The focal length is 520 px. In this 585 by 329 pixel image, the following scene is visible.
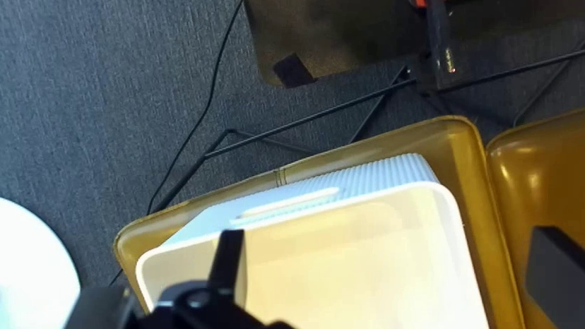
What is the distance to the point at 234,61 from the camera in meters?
1.33

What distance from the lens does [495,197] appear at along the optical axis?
568 mm

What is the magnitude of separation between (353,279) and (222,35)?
0.89 metres

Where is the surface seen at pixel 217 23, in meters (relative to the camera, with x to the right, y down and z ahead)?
(-0.188, -0.351, 1.319)

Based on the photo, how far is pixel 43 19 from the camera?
137.2 centimetres

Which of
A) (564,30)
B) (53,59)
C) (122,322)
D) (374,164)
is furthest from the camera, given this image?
(53,59)

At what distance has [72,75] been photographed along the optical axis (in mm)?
1393

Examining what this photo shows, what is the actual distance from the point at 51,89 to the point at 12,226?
416 millimetres

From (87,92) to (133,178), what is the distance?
0.843 ft

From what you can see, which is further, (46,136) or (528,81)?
(46,136)

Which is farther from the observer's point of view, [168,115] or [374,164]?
[168,115]

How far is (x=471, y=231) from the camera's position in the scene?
56.8cm

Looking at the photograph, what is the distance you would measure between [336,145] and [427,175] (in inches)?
35.27

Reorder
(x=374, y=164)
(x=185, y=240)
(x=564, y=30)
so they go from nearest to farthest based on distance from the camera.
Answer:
(x=185, y=240) < (x=374, y=164) < (x=564, y=30)

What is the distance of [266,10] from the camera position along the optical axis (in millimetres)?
498

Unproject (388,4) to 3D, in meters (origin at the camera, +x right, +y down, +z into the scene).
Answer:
(0.088, -0.146, 0.482)

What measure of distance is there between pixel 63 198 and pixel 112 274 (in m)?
0.25

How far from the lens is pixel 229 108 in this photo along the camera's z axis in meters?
1.36

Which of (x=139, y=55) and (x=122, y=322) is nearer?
(x=122, y=322)

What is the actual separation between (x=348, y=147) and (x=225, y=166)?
0.81 metres

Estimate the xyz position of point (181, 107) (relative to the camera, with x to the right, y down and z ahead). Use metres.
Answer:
(-0.290, -0.148, 1.373)

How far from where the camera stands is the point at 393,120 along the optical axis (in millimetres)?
1329

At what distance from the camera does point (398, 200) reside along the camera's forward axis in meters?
0.58
